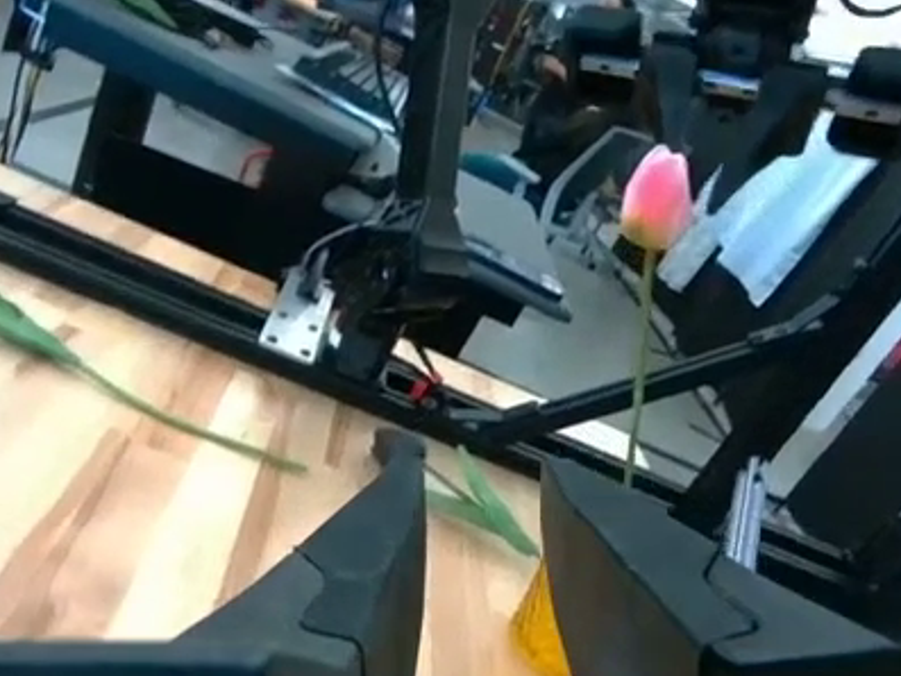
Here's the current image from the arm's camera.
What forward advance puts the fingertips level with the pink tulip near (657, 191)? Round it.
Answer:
26 cm.
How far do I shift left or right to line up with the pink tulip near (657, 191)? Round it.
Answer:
Right: 10 cm.
